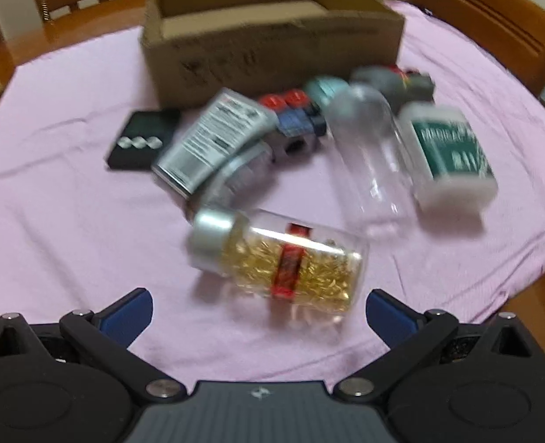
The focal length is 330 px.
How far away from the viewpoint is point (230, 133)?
230 millimetres

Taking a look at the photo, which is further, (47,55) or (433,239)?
(47,55)

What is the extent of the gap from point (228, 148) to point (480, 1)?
2.085 feet

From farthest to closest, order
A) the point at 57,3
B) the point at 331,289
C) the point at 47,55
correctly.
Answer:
the point at 57,3 > the point at 47,55 > the point at 331,289

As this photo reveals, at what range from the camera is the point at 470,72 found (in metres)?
0.35

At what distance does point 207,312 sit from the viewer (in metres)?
0.19

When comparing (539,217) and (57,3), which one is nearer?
(539,217)

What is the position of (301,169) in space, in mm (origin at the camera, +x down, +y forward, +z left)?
(-40, 252, -23)

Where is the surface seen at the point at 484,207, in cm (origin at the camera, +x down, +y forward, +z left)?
(-1.0, 21.9, -16.7)

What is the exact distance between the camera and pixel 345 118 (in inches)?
9.13

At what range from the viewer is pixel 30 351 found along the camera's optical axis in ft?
0.20

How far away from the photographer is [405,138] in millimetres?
234

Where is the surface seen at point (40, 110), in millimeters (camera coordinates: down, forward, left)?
(-131, 302, 275)

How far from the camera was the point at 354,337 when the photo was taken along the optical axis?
181 millimetres

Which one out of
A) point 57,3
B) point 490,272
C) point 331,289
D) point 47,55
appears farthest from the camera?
point 57,3

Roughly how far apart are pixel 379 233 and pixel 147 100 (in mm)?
255

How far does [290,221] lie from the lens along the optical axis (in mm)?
177

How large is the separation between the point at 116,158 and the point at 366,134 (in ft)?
0.65

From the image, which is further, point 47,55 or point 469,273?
point 47,55

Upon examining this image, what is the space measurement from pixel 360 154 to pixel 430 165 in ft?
0.17

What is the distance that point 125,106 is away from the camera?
0.971 feet

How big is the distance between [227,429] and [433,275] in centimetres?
19.5

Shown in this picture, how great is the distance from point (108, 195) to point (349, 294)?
0.19m
